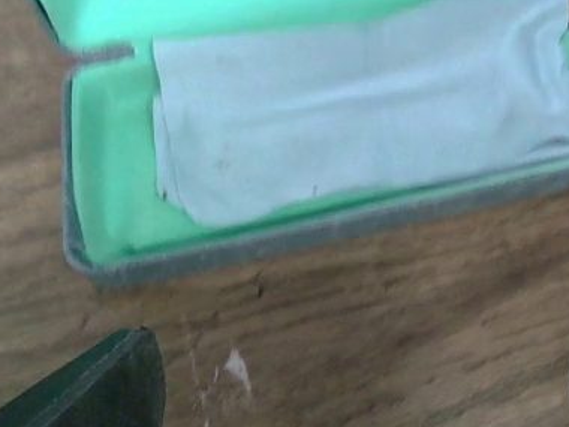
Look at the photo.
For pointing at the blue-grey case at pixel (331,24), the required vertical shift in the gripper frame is up.
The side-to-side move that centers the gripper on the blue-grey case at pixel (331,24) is 1.1 cm to the left.
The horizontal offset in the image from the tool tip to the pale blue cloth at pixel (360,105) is 0.2 cm to the left.
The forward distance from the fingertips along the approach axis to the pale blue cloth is 10.0 cm.
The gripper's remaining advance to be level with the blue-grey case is 10.6 cm.
